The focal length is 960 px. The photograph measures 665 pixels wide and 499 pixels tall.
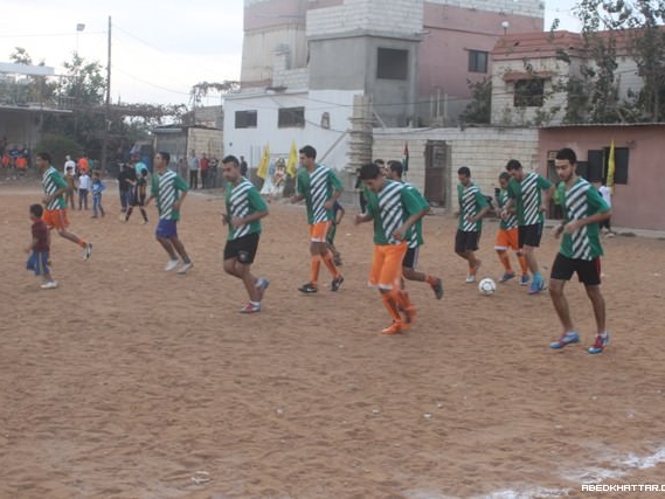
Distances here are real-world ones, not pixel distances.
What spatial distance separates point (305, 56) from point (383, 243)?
3963 cm

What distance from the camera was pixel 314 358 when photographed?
8.83 m

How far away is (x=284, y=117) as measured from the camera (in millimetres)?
41815

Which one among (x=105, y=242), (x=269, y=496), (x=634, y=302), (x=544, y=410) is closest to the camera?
(x=269, y=496)

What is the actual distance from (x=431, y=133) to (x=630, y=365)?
2629 centimetres

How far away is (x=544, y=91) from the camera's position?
33.8m

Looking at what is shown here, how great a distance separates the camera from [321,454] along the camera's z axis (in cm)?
604

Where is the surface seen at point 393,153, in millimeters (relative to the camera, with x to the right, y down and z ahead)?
(2288, -3610, 36261)

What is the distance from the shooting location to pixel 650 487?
5.46 meters

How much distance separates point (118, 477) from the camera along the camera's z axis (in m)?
5.51

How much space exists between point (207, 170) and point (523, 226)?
33544 millimetres

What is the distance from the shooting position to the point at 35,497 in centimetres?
517

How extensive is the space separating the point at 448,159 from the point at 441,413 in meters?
27.2

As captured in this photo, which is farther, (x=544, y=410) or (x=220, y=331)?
(x=220, y=331)

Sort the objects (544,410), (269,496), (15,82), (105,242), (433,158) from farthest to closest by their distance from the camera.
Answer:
(15,82)
(433,158)
(105,242)
(544,410)
(269,496)

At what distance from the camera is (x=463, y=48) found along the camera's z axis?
41786mm

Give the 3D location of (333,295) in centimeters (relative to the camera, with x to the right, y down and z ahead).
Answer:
(2, 60, 1262)

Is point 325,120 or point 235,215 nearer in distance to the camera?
point 235,215

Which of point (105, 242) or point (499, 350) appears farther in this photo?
point (105, 242)

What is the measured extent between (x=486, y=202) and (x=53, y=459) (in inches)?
334

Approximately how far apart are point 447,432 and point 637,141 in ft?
76.2

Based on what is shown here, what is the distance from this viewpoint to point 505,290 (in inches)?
525

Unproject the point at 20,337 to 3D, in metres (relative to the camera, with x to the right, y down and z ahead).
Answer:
(-3.09, 0.87, 9.46)
